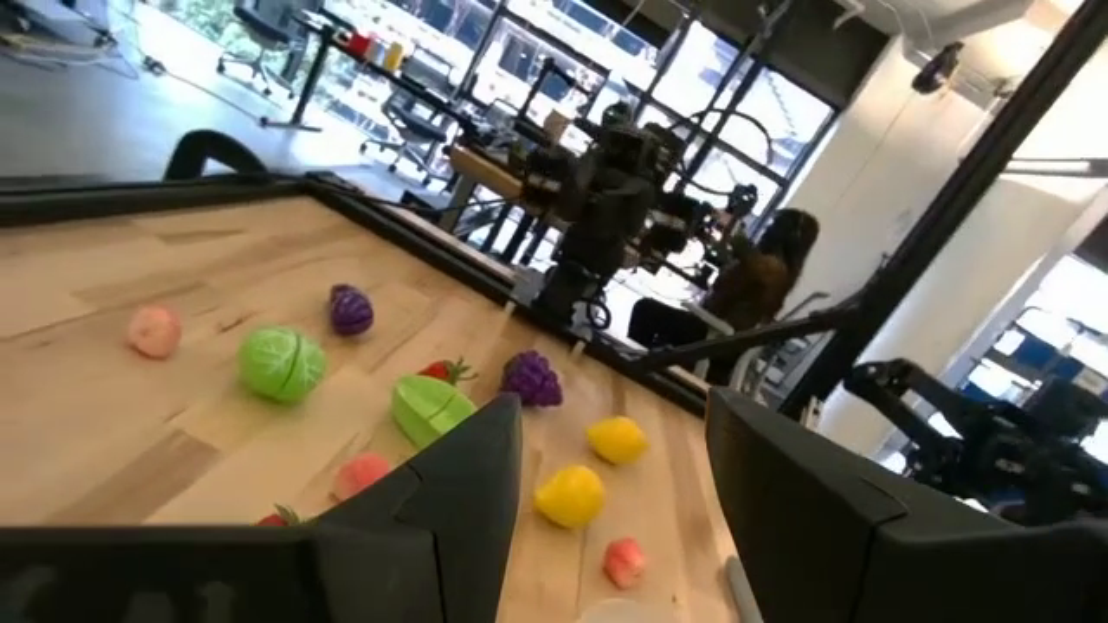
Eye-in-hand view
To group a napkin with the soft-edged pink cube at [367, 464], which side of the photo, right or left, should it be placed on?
left
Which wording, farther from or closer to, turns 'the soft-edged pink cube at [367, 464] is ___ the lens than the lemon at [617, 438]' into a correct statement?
closer to
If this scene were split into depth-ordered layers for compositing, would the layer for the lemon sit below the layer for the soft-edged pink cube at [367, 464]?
yes
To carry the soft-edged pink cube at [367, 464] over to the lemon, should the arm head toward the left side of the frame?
no
